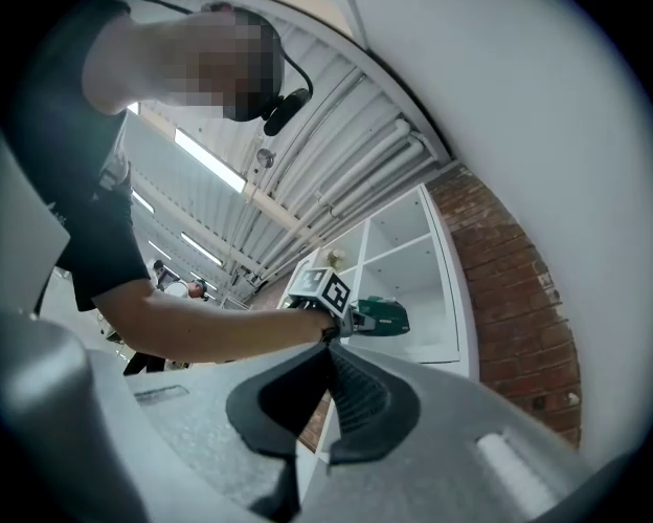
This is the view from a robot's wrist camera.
The Euclidean distance from the shelf seen at x=428, y=299 to the spot at x=397, y=182 measures 107 cm.
The camera is separated from the spot at x=381, y=126 by 118 cm.
From the viewpoint of this photo, the spot at x=397, y=182 is 120 cm away.
The depth of the spot at x=267, y=245 minus the depth of the shelf seen at x=428, y=299 comes out to 256 cm.
Measured from the camera, the closer of the spot at x=205, y=142 and the spot at x=209, y=240 is the spot at x=205, y=142.
The depth of the spot at x=384, y=147 is 101 cm.
The distance between the lens and the spot at x=300, y=304 is 27 cm.
